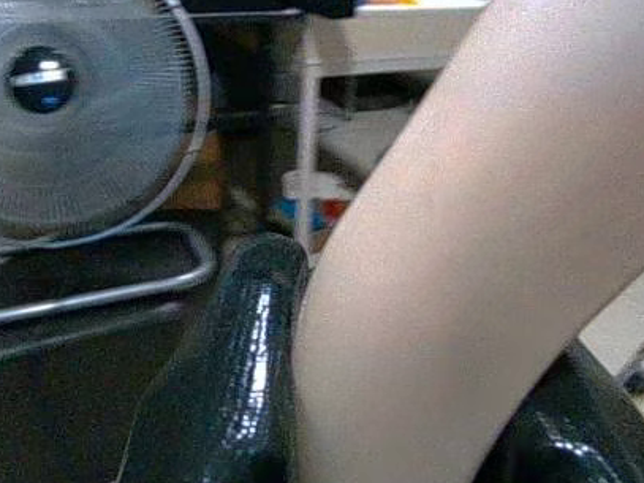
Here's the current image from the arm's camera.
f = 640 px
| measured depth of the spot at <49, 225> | 0.890 m. |
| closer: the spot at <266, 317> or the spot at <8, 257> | The spot at <266, 317>. |
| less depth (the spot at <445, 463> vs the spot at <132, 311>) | The spot at <445, 463>. |
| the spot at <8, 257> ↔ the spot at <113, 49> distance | 0.366 m. |
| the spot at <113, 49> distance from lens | 0.870 m. |
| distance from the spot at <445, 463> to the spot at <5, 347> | 0.909 m. |
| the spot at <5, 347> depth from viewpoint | 0.853 m. |
